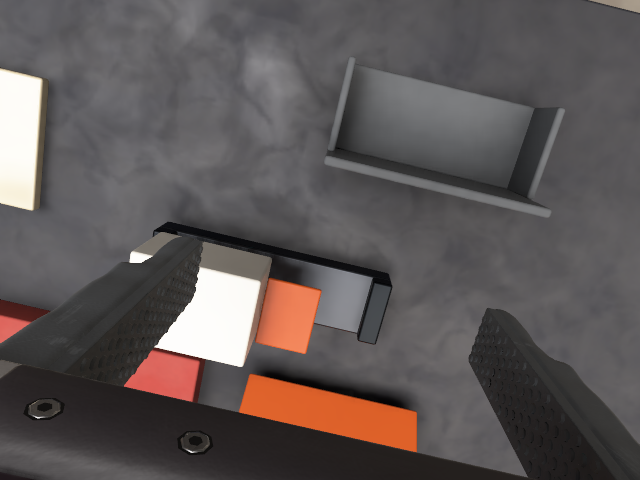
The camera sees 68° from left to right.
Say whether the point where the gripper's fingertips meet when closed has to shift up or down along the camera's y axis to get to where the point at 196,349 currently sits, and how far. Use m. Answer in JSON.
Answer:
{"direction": "down", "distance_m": 0.044}

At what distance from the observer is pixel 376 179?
0.356m

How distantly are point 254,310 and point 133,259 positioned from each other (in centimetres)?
7.8

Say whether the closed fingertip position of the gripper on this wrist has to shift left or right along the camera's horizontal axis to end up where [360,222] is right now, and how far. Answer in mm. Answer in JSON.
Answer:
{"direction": "right", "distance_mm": 24}

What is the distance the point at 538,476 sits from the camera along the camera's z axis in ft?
0.402

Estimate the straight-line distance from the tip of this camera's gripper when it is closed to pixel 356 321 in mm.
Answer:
189

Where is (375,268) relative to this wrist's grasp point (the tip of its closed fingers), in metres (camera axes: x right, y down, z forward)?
(0.037, -0.002, 0.190)

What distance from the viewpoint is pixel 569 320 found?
0.379 m

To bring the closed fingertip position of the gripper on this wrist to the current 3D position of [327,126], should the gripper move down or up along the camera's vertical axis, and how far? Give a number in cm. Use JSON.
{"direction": "up", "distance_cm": 10.8}

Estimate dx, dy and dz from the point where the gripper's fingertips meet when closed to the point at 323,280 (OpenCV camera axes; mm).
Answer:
(-5, 7, 176)

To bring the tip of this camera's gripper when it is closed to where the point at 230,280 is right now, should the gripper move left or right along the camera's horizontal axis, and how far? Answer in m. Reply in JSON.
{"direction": "left", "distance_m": 0.061}

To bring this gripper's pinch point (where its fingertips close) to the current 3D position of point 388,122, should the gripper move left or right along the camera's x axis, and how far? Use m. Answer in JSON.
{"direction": "right", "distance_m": 0.042}

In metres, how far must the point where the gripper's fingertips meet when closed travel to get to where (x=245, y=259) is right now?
0.141

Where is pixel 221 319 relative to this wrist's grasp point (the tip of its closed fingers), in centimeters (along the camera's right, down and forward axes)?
(-6.8, 2.5, 10.6)

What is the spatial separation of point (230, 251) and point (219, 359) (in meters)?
0.071

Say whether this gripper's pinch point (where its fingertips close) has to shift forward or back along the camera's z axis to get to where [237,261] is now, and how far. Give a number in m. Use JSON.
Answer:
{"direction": "forward", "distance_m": 0.122}

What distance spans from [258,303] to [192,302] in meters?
0.041

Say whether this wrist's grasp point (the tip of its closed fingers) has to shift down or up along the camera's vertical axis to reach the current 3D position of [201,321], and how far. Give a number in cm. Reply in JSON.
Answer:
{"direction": "down", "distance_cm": 2.6}

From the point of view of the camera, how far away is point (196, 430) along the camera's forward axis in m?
0.066

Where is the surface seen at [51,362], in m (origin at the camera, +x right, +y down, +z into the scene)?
(-0.051, 0.023, 0.090)
